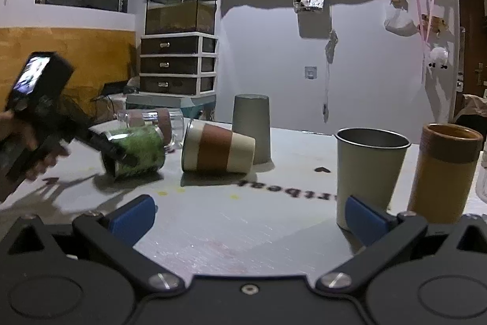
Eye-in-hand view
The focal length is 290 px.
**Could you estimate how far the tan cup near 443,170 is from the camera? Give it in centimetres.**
The camera is 24.2 centimetres from the tan cup near 443,170.

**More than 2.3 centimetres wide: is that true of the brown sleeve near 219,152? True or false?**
true

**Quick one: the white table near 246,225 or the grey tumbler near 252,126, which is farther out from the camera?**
The grey tumbler is the farther one.

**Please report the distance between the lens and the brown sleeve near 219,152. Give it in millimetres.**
The brown sleeve near 219,152 sits about 426 millimetres away.

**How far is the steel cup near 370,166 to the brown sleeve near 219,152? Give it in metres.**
About 0.229 metres.

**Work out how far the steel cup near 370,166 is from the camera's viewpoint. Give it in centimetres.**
I'd estimate 26.7 centimetres.

